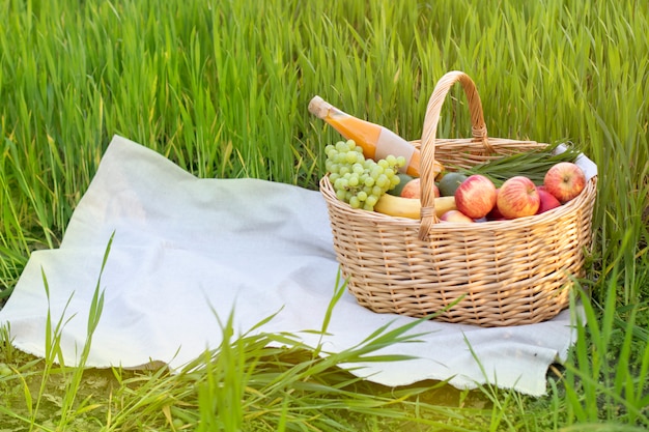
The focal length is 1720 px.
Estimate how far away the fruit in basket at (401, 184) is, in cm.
317.5
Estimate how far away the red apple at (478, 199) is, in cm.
304.2
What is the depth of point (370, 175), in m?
3.081
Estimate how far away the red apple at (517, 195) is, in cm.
301.7
